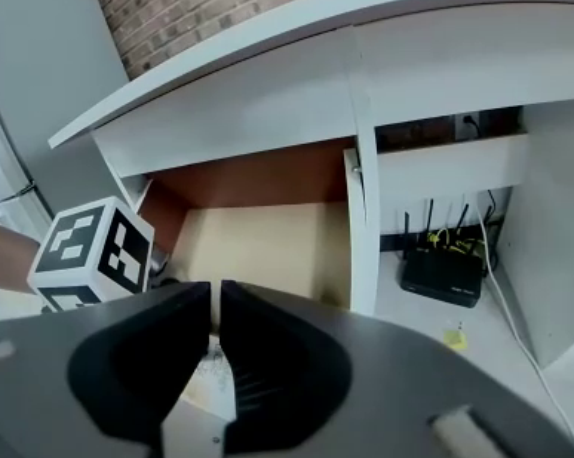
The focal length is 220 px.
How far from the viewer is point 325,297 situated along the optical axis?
0.269 m

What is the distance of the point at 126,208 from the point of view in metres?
0.145

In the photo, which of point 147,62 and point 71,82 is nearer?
point 71,82

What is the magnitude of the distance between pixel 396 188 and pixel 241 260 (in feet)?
1.835

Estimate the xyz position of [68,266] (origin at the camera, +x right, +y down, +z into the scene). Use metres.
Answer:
(-0.132, 0.032, 0.101)

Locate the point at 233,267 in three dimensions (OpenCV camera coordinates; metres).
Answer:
(-0.073, 0.056, 0.316)

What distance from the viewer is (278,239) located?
0.316 metres

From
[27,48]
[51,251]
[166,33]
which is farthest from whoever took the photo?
[166,33]

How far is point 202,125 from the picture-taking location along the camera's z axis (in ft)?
0.591

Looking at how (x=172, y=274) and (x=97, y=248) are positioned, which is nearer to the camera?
(x=97, y=248)

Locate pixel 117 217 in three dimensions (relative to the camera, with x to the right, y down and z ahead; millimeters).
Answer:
(-120, -3, 132)

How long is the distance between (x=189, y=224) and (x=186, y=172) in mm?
118

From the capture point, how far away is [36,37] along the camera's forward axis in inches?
8.11

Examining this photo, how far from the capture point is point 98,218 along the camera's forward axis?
0.121 meters

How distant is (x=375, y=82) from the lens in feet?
0.463

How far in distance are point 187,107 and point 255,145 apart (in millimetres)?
74

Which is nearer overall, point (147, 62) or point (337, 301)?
point (337, 301)

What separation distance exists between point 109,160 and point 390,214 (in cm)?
78.3

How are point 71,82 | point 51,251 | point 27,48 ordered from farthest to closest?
point 71,82 > point 27,48 > point 51,251

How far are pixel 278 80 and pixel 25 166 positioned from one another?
0.626 m

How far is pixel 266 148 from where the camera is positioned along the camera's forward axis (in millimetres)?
189

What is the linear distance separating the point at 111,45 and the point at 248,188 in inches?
32.57

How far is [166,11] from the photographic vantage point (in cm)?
44.8
